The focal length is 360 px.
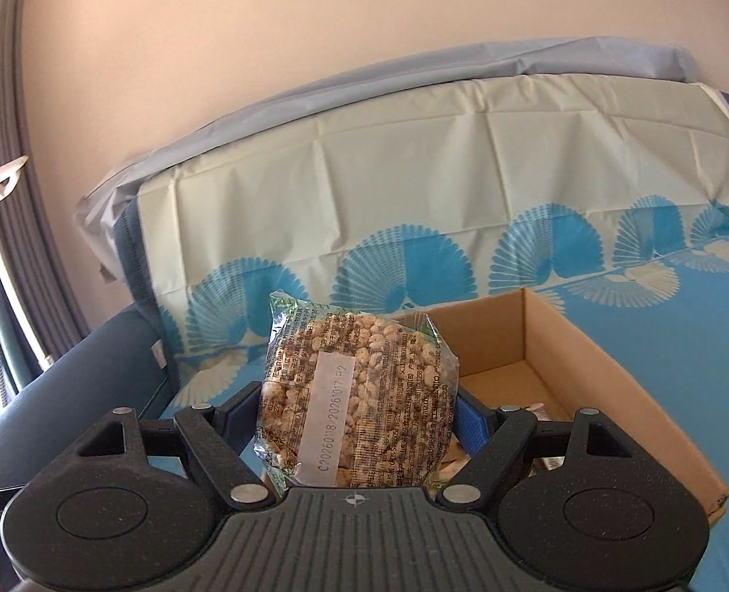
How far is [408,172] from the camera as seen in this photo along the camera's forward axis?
2.037 feet

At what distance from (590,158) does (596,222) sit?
5.28 inches

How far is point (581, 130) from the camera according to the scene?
0.592m

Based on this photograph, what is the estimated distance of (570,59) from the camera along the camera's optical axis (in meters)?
0.593

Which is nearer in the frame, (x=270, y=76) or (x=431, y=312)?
(x=431, y=312)

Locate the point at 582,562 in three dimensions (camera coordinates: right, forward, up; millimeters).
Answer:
(32, 34, -39)

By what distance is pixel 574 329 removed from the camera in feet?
0.971

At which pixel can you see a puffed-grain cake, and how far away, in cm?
[356,391], 10.6 cm

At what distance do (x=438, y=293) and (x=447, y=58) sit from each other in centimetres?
52.2

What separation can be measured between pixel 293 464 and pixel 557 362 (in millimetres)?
333

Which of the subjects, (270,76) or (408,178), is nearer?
(408,178)

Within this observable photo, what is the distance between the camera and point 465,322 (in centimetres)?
41.3

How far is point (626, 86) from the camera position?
0.576 metres

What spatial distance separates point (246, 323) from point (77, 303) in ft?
2.386

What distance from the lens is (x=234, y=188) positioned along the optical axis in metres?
0.629

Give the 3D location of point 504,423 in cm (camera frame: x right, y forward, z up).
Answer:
(3.7, 8.5, -3.3)

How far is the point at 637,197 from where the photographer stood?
0.603 m

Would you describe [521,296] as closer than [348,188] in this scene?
Yes
